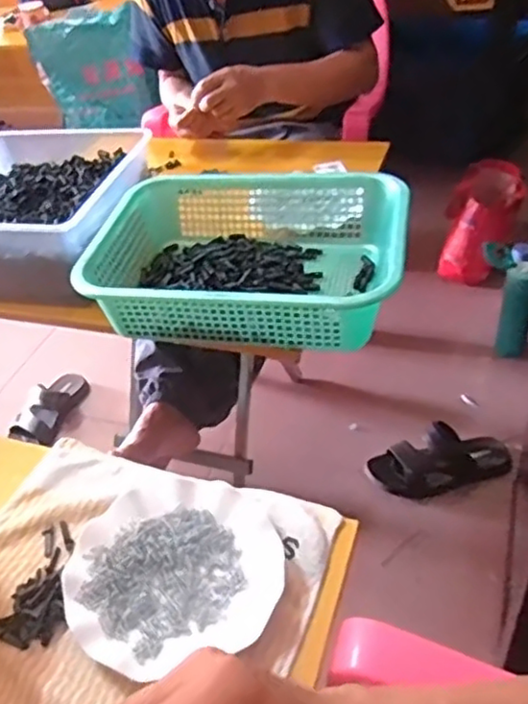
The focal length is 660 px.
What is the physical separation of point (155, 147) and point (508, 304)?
2.636 ft

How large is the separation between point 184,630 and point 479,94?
1626 mm

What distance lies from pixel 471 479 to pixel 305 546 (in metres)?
0.706

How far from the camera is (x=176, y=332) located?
2.648 ft

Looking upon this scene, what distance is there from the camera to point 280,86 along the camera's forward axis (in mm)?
1210

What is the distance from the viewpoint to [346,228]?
95.4 centimetres

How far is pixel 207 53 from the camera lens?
135.1cm

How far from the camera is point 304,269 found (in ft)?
2.970

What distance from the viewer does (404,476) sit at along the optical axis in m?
1.186

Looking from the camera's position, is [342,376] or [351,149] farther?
[342,376]

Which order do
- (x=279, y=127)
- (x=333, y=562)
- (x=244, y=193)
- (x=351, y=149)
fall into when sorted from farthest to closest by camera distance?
1. (x=279, y=127)
2. (x=351, y=149)
3. (x=244, y=193)
4. (x=333, y=562)

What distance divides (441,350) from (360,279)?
0.651 meters

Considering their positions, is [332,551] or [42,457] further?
[42,457]

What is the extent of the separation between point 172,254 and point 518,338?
832 mm

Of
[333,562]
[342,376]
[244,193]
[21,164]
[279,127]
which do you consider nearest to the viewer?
[333,562]

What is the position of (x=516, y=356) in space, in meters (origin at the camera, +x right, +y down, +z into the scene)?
(0.532, 0.013, 1.460)

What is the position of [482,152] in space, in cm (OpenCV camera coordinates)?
(58.2, -53.4, 185.1)

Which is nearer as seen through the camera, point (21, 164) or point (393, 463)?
point (21, 164)

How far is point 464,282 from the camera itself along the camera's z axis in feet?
5.514

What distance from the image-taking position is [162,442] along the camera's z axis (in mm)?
1060

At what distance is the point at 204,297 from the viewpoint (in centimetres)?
74.7

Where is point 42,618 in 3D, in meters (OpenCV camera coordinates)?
(-0.186, 0.224, 0.535)

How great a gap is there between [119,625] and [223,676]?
0.285 meters
